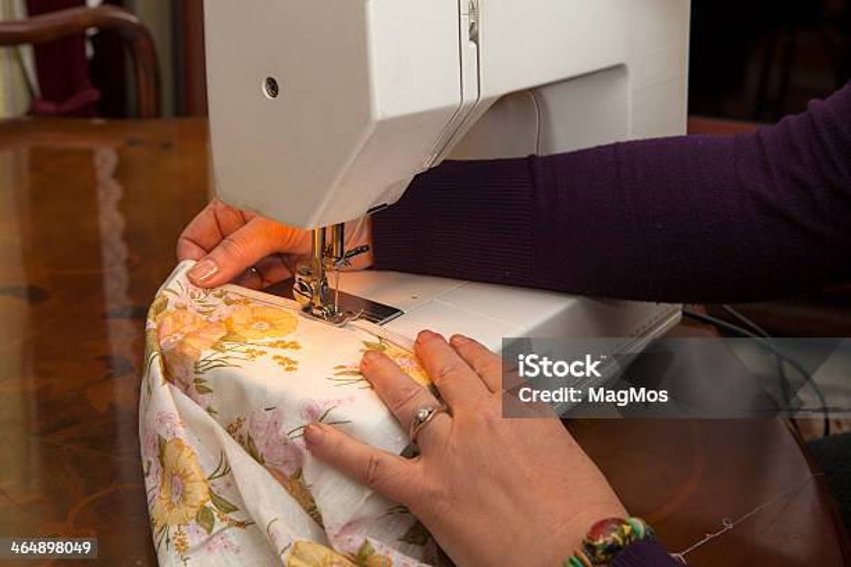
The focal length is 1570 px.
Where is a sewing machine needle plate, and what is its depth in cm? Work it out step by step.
Location: (346, 303)
Edges: (266, 288), (402, 314)
Apparent span = sqrt((402 - 266)**2 + (314 - 288)**2) = 138 px
Real span ~ 8.5 cm
Distance from the camera = focal length * real span / apparent span = 1570 * 8.5 / 138 = 96.7 cm
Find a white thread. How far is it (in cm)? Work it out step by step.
Location: (740, 520)
Edges: (673, 557), (821, 473)
Apparent span = sqrt((821 - 673)**2 + (557 - 473)**2) = 170 px
Real span ~ 9.8 cm
Distance from the camera = focal length * real span / apparent span = 1570 * 9.8 / 170 = 90.5 cm
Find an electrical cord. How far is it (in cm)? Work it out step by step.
Location: (768, 348)
Edges: (683, 310), (829, 417)
Apparent span = sqrt((829 - 683)**2 + (417 - 310)**2) = 181 px
Real span ~ 13.4 cm
Distance from the camera = focal length * real span / apparent span = 1570 * 13.4 / 181 = 116.2 cm
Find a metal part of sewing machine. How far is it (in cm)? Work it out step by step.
Location: (319, 274)
Edges: (321, 320), (331, 227)
Apparent span = sqrt((331 - 321)**2 + (320 - 227)**2) = 94 px
Real span ~ 5.6 cm
Distance from the camera = focal length * real span / apparent span = 1570 * 5.6 / 94 = 93.5 cm
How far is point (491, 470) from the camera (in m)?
0.829
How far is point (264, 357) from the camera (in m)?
0.885
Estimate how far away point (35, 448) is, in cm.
93.5
